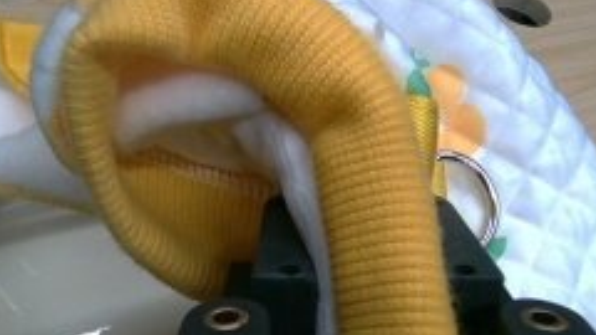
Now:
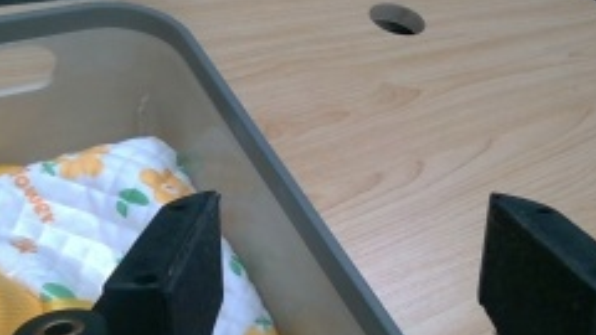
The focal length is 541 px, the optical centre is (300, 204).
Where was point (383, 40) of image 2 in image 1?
[510, 32]
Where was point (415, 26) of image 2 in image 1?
[540, 16]
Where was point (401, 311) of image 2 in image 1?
hidden
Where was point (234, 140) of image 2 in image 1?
hidden
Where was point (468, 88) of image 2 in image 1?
out of view
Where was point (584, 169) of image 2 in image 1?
out of view
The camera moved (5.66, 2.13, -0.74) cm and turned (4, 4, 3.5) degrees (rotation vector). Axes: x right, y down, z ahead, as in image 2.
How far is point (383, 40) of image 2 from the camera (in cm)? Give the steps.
Same point in image 1: (510, 32)
Lens distortion: small
Without the rotation = (510, 32) rotated by (-4, -4, -3.5) degrees = (455, 65)
Disparity in x = 455 - 383 = 72 px
Pixels from centre = 455 - 300 = 155 px
Depth = (focal length * move right - pixels from centre * move ahead) / disparity = (541 * 5.66 - 155 * (-0.74)) / 72 = (3062.06 - (-114.7)) / 72 = 3176.76 / 72 = 44.1 cm
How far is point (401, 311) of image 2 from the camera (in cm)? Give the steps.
Same point in image 1: hidden, so can't triangulate
Depth by eye ~ 27.5 cm
